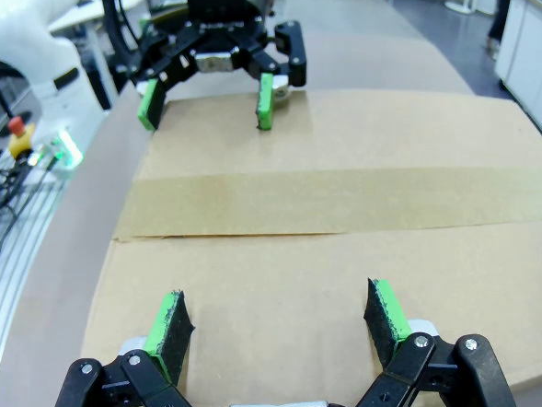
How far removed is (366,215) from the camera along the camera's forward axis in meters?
0.180

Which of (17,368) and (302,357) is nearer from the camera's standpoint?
(302,357)

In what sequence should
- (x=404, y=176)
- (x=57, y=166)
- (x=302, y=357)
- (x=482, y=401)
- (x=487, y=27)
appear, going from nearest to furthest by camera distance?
(x=482, y=401), (x=302, y=357), (x=404, y=176), (x=57, y=166), (x=487, y=27)

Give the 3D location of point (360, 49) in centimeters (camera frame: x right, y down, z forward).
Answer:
(17.4, -30.1, 59.0)

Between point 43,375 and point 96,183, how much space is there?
23.5 centimetres

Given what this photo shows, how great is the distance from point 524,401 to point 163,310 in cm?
28.1

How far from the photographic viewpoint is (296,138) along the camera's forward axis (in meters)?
0.224

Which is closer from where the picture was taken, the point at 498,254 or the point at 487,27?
the point at 498,254

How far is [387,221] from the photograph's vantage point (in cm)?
17.7

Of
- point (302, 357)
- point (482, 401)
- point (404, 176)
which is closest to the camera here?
point (482, 401)

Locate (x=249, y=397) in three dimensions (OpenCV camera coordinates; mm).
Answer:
(-8, 79, 121)

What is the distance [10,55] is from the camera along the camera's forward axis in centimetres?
37.9

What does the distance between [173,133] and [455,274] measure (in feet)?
0.695

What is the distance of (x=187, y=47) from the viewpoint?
25.8 cm

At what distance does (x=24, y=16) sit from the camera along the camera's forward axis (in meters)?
0.351

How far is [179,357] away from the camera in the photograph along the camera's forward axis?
0.381 ft

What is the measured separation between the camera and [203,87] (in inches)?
19.82

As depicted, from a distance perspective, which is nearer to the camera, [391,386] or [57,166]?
[391,386]

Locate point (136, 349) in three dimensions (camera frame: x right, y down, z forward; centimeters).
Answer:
(-4.7, 5.0, 10.2)

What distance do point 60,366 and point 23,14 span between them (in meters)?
0.489

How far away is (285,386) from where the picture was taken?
0.124 meters

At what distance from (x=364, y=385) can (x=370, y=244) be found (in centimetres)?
7.2

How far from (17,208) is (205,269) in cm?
57.9
